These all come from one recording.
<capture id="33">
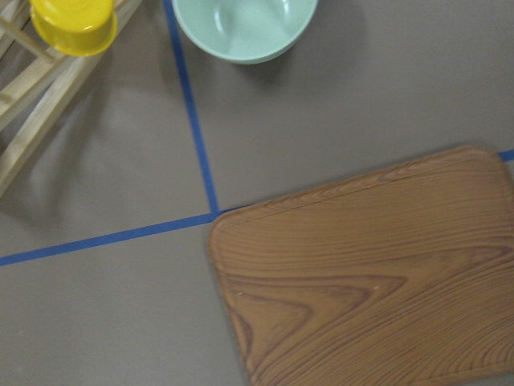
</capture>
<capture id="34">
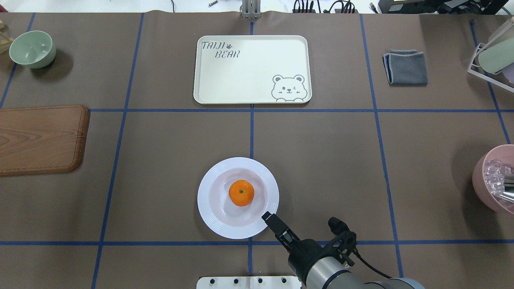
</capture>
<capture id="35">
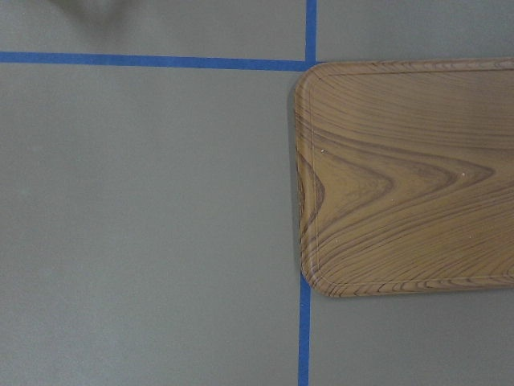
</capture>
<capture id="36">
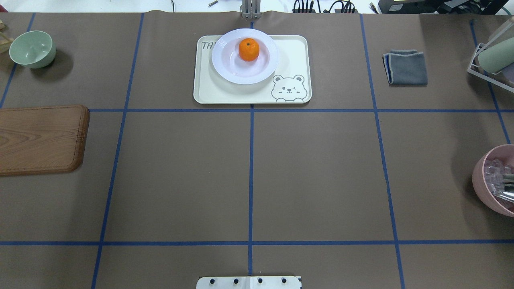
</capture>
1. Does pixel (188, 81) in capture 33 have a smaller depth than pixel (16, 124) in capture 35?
No.
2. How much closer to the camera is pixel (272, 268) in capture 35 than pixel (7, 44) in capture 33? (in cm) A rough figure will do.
7 centimeters.
